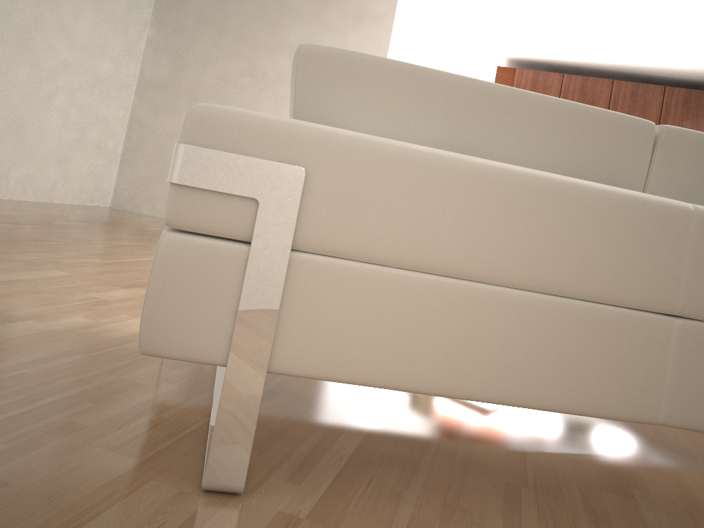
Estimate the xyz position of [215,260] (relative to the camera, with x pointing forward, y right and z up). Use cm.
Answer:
(94, -21, 1)

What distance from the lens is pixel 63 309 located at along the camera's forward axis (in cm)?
187

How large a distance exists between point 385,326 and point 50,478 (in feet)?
1.73

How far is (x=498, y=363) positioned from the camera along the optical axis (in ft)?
3.43

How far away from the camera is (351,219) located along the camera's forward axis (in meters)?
0.97

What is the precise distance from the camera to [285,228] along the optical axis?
3.11 ft

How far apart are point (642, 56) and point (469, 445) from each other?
6885mm

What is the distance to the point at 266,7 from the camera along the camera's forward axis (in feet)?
18.5

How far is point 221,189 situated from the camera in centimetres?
92

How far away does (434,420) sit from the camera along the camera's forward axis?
1.53m

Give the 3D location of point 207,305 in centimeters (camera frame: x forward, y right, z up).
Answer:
(95, -22, -6)

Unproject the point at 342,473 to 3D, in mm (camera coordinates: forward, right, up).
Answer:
(1148, -16, -358)

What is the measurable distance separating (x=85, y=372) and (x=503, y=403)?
0.89 metres

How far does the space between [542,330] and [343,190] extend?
1.33 feet

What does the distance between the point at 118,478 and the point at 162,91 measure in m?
5.56

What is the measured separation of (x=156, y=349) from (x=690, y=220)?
92 cm

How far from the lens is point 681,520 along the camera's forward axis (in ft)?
4.06

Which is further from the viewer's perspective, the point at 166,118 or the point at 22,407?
the point at 166,118

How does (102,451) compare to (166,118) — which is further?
(166,118)

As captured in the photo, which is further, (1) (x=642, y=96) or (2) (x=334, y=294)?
(1) (x=642, y=96)

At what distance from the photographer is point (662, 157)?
1.21m

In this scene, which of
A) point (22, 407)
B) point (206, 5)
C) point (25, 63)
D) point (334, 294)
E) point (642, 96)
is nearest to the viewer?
point (334, 294)

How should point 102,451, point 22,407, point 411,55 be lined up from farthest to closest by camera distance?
1. point 411,55
2. point 22,407
3. point 102,451
